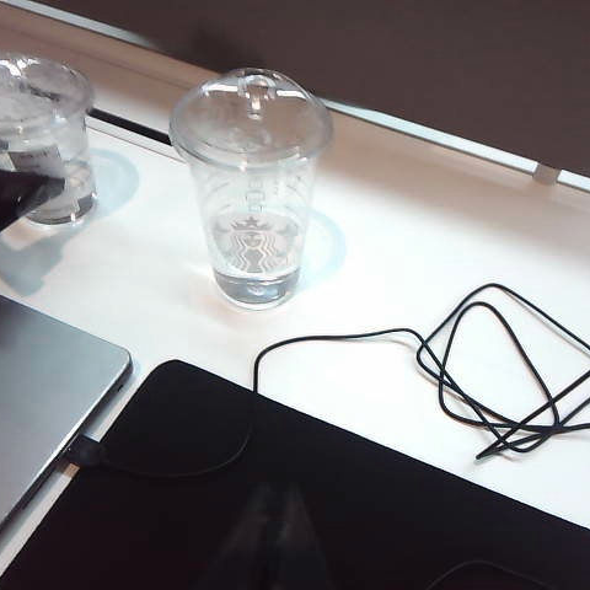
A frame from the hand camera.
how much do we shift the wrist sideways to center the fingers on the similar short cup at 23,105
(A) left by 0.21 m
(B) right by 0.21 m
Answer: A
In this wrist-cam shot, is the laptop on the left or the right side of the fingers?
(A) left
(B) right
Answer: A
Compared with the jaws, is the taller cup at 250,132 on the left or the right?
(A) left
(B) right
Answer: A
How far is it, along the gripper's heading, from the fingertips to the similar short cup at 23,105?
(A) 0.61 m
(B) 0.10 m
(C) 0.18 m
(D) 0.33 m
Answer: D
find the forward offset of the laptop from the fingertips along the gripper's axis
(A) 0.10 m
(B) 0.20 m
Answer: B
